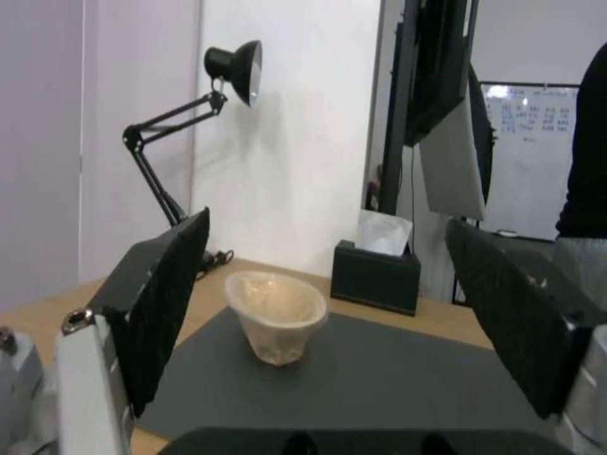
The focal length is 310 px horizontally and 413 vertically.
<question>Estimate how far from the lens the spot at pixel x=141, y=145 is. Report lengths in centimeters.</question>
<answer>78.2 centimeters</answer>
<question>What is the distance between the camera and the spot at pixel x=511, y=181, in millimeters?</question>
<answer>2457 millimeters</answer>
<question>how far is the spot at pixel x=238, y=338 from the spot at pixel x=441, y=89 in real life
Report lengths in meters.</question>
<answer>0.723 meters</answer>
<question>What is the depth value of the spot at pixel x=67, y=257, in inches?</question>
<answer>40.0 inches</answer>
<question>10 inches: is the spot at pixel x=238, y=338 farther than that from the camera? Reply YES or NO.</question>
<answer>YES</answer>
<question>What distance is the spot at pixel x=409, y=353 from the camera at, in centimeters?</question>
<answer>54.8 centimeters</answer>
